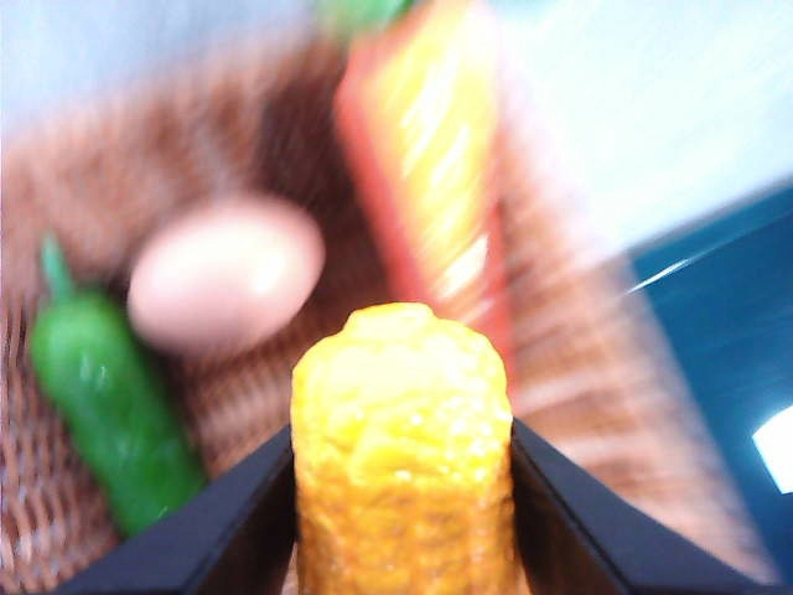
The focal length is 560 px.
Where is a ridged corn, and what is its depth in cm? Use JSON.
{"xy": [403, 453], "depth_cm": 8.8}
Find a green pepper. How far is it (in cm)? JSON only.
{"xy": [112, 398], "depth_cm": 17.3}
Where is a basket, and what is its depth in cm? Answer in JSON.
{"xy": [73, 174], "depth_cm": 17.2}
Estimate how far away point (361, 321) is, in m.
0.103
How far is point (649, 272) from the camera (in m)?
0.226
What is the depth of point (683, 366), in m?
0.220
